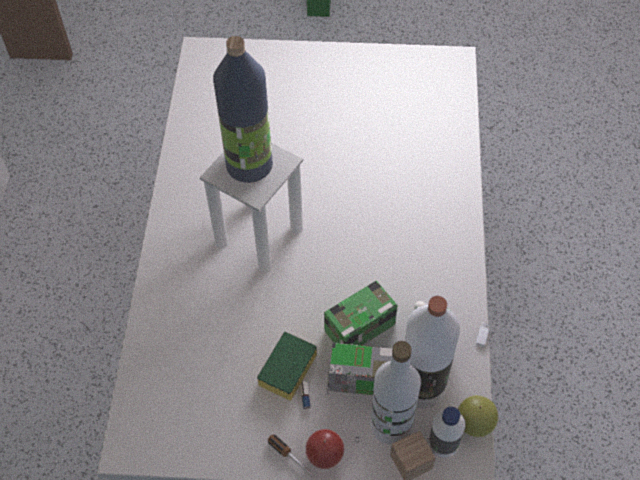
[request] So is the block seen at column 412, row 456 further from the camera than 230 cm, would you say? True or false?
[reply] False
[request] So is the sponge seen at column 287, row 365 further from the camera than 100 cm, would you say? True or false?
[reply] True
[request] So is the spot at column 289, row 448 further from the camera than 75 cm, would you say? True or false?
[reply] True
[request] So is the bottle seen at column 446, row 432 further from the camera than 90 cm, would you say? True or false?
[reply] True
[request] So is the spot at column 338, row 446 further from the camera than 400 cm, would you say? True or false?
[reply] False
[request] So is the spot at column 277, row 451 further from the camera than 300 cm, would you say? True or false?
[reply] False
